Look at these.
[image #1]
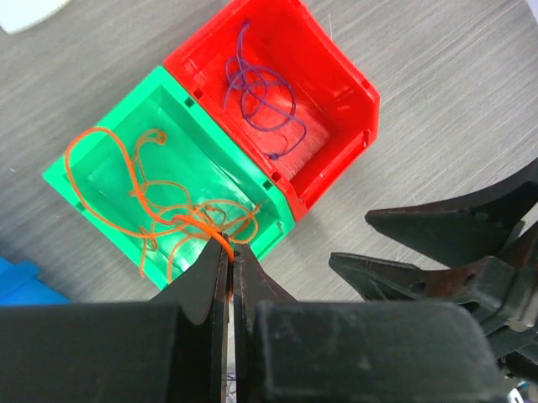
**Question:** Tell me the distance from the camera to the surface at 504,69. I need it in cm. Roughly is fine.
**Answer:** 45 centimeters

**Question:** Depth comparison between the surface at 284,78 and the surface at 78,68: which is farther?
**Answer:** the surface at 284,78

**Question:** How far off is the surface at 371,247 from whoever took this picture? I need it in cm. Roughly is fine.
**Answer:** 41 centimeters

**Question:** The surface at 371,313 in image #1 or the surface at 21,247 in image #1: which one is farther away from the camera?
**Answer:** the surface at 21,247 in image #1

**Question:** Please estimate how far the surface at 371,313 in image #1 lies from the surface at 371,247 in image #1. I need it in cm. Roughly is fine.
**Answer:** 39 centimeters

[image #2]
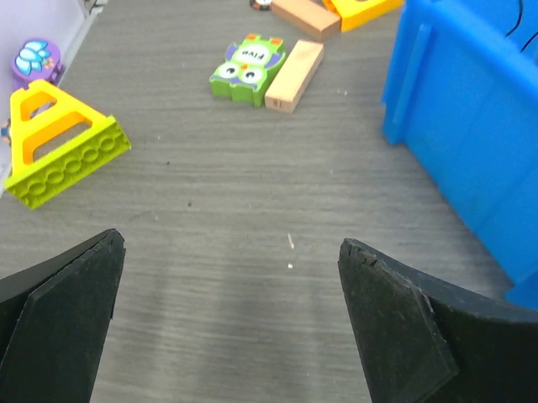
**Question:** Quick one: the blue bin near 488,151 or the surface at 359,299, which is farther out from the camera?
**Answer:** the blue bin near 488,151

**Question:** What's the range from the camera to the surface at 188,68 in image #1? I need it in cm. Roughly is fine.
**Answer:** 30 centimeters

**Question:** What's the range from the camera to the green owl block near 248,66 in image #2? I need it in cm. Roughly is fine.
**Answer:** 31 centimeters

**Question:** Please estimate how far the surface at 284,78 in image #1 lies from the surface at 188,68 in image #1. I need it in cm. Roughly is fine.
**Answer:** 11 centimeters

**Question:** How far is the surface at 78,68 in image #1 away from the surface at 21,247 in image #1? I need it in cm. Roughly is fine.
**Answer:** 17 centimeters

